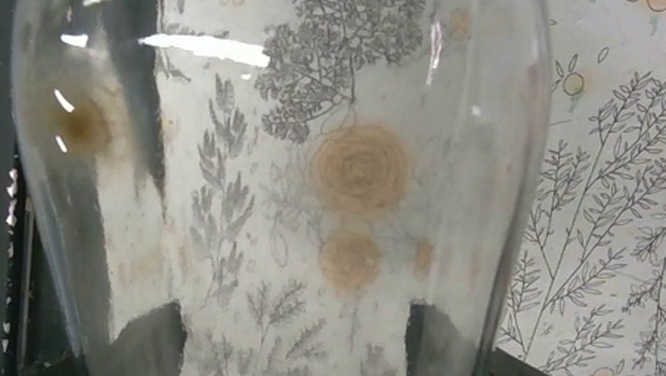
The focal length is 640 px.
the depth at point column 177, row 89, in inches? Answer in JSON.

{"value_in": 10.0}

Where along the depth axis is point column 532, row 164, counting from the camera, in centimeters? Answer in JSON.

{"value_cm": 26.7}

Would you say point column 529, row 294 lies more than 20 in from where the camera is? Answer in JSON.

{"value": false}

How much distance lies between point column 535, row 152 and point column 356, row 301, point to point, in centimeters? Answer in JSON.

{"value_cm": 9.9}

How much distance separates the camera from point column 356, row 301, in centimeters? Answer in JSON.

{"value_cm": 28.7}

